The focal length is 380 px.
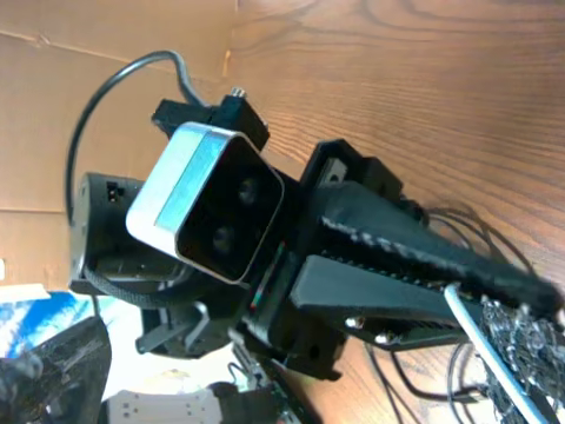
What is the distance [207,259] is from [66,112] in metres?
0.916

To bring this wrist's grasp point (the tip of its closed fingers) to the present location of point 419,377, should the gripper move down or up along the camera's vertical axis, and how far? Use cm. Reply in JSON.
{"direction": "down", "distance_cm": 16.0}

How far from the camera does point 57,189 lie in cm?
91.6

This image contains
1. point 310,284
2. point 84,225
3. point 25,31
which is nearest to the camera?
point 310,284

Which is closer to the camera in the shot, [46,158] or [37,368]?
[37,368]

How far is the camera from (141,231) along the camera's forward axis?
4.86 inches

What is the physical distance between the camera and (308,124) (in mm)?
671

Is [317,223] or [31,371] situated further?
[317,223]

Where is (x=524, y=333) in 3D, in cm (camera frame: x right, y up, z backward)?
(5.0, -2.5, -7.8)

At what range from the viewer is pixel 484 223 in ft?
1.280

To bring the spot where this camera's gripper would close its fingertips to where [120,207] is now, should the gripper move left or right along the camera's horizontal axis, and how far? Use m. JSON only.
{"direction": "left", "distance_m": 0.077}

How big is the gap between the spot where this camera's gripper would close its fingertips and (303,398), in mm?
617

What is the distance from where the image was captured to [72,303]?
3.345 ft

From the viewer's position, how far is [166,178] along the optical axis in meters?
0.123

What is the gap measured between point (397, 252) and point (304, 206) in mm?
47

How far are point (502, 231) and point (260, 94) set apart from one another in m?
0.597

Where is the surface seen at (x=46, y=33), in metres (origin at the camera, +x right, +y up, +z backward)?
(-0.506, 0.383, -0.811)

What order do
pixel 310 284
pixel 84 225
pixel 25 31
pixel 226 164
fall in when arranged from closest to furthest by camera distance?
1. pixel 226 164
2. pixel 310 284
3. pixel 84 225
4. pixel 25 31

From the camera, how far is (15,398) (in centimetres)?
6.5

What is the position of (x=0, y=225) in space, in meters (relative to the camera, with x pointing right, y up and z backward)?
(-0.658, -0.032, -0.886)

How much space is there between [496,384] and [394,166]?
16.94 inches

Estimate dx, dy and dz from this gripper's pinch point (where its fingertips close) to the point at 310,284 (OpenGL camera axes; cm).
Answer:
(1.0, 0.7, -5.0)

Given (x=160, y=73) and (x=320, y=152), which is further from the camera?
(x=160, y=73)

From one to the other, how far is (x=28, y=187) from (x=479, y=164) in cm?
93.9

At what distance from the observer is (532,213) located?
1.151 feet

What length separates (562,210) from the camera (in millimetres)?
330

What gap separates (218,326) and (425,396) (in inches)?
12.54
